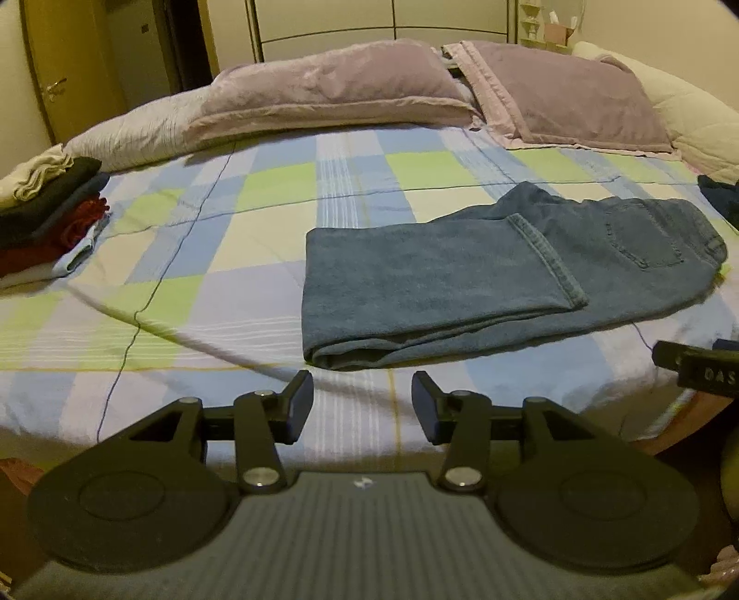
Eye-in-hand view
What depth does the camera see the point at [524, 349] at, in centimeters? Around 29.9 centimeters.
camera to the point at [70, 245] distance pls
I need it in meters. Around 0.476 meters.
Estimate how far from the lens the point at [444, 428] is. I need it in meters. Around 0.087 meters.
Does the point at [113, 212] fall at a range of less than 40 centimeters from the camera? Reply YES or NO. NO.
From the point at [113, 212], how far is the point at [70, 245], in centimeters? Around 19.1 centimeters.
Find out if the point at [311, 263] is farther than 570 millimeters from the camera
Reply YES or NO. NO.
